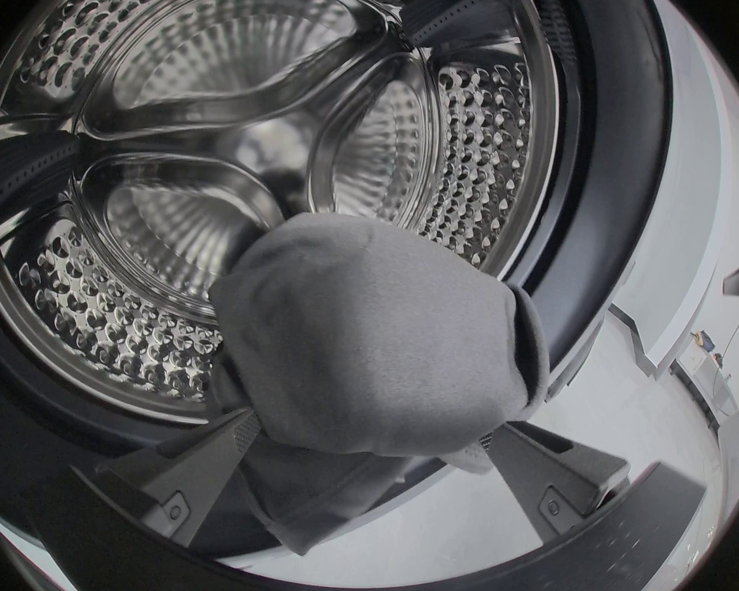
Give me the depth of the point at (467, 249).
27.8 centimetres
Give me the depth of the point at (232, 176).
19.4 centimetres
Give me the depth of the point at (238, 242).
25.1 centimetres
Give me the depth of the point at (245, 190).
21.0 centimetres
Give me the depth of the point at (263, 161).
20.1 centimetres
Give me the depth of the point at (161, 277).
20.3 centimetres
